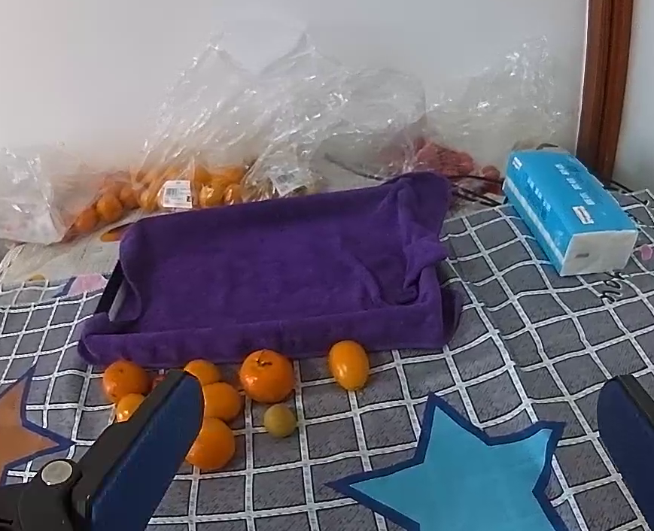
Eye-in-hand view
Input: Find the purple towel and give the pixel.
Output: <280, 273>
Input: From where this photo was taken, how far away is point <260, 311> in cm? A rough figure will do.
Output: 44
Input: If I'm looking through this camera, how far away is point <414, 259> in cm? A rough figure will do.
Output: 42
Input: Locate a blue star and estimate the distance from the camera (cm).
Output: <468, 491>, 27 cm
